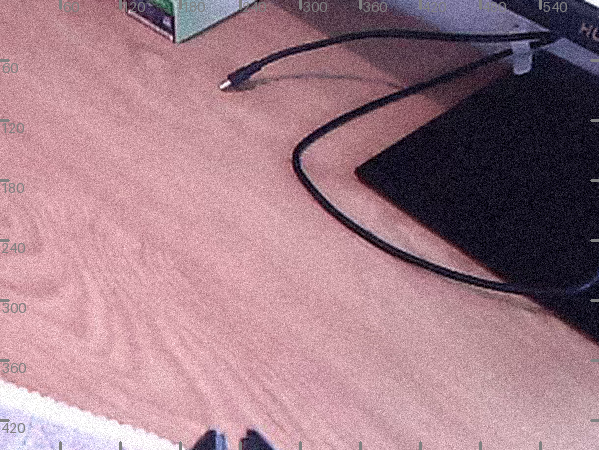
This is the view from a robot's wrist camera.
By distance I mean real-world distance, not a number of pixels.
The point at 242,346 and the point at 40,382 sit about 90 mm from each other.
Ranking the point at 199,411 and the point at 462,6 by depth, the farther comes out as the point at 462,6.
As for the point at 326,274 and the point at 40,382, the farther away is the point at 326,274.
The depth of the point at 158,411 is 367 mm.
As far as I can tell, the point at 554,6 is 402 mm from the camera.
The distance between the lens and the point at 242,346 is 397 mm.
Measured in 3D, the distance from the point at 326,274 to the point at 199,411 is 101 mm.
